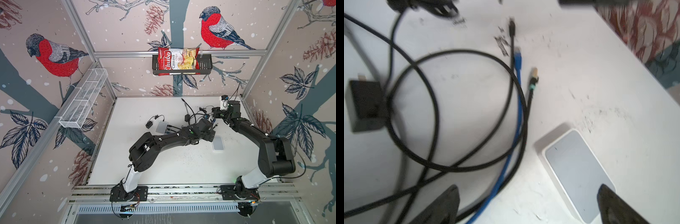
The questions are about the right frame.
* **wrist-cam gripper alignment to the black power adapter at (363,104):** Left 0.18 metres, then up 0.02 metres.
* **TCP to the black power adapter at (363,104) along tool axis:** 0.09 metres.
